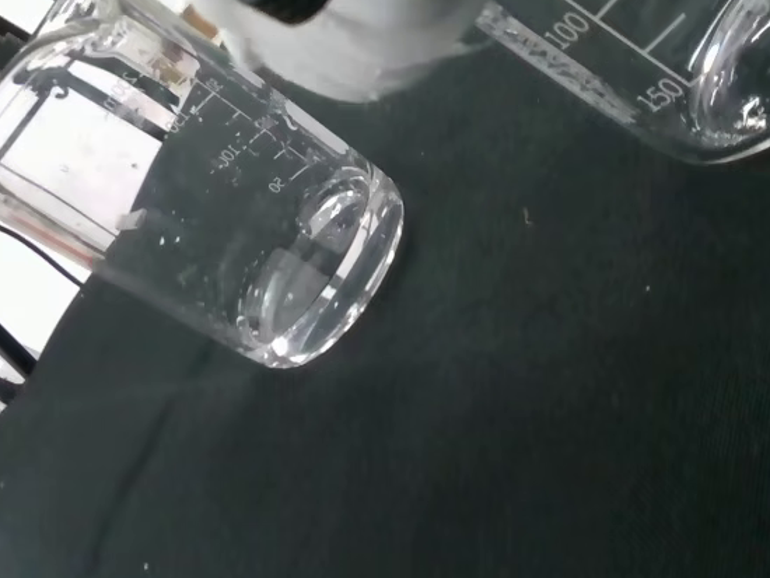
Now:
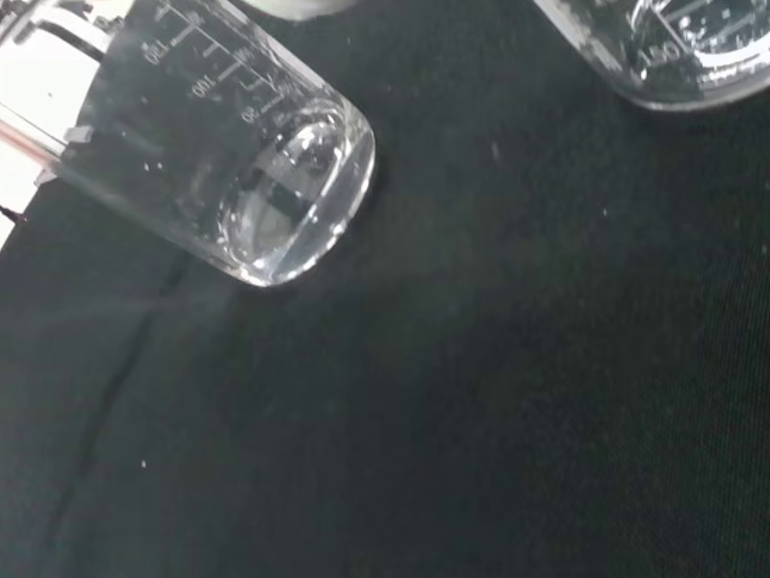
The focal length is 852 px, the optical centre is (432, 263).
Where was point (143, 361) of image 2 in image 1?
[158, 450]
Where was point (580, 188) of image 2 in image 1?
[619, 259]
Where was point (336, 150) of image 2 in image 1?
[361, 220]
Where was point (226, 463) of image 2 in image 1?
[218, 576]
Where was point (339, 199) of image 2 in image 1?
[362, 274]
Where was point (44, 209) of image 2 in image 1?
[99, 286]
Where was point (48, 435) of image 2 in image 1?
[62, 528]
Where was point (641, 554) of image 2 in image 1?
out of view
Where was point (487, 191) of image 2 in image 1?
[516, 264]
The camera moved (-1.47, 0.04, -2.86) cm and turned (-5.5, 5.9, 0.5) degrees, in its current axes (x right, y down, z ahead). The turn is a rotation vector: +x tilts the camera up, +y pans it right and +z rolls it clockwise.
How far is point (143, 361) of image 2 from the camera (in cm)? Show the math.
Match in image 1: (158, 450)
Lens distortion: small
With the camera's turn undone = (158, 450) rotated by (5.5, -5.9, -0.5) degrees = (64, 374)
Disparity in x = 64 − 143 = -79 px
Pixels from centre = 64 − 432 = -368 px
Depth = (focal length × move right − pixels from centre × move ahead) ÷ disparity = (852 × (-1.47) − (-368) × (-2.86)) ÷ (-79) = (-1252.44 − 1052.48) ÷ (-79) = -2304.92 ÷ (-79) = 29.2 cm
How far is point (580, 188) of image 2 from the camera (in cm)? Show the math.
Match in image 1: (619, 259)
Lens distortion: small
With the camera's turn undone = (619, 259) rotated by (5.5, -5.9, -0.5) degrees = (529, 176)
Disparity in x = 529 − 580 = -51 px
Pixels from centre = 529 − 432 = 97 px
Depth = (focal length × move right − pixels from centre × move ahead) ÷ disparity = (852 × (-1.47) − 97 × (-2.86)) ÷ (-51) = (-1252.44 − (-277.42)) ÷ (-51) = -975.02 ÷ (-51) = 19.1 cm
